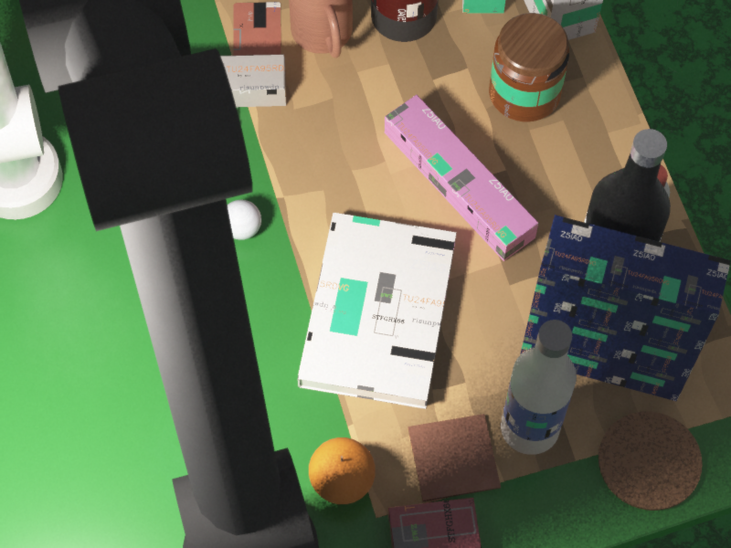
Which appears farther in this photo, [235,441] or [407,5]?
[407,5]

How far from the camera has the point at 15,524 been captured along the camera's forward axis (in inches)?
63.28

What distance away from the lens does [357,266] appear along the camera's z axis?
5.595 ft

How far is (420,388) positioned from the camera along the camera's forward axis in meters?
1.646

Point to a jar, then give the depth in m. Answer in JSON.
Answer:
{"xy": [529, 67], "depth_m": 1.716}

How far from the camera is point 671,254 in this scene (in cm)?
149.7

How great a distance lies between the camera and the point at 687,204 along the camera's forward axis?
266.5 cm

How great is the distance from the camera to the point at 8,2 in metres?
1.878

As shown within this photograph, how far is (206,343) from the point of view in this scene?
1.209m

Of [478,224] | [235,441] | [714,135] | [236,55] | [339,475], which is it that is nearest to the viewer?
[235,441]

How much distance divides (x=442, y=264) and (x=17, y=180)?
456 millimetres

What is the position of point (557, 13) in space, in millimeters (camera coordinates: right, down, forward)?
(212, -288, 1798)

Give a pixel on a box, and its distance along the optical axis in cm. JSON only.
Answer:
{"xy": [627, 305], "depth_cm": 150.8}

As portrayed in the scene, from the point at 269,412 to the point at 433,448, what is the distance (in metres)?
0.172

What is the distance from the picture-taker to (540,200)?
1.767m

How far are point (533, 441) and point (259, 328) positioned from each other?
311 mm

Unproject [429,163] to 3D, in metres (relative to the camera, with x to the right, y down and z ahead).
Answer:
(0.068, -0.118, 1.746)

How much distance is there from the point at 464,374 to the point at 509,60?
0.336 metres
